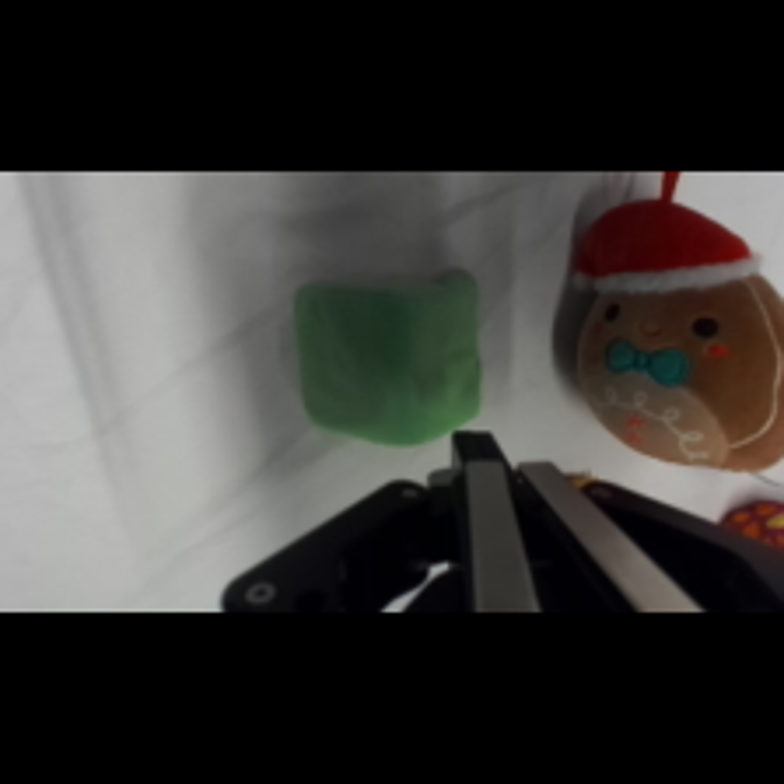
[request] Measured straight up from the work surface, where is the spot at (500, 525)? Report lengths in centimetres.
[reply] 16.6cm.
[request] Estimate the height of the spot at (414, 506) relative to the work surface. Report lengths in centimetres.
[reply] 15.0cm.
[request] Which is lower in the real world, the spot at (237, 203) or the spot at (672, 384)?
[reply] The spot at (237, 203).
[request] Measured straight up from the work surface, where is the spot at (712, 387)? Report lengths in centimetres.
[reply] 8.5cm.
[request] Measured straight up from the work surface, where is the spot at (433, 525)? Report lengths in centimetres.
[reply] 14.7cm.
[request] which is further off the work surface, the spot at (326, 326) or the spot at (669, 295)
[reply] The spot at (669, 295).
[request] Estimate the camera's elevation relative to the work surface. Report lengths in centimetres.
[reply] 24.2cm.
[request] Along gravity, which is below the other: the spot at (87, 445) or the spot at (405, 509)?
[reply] The spot at (87, 445).
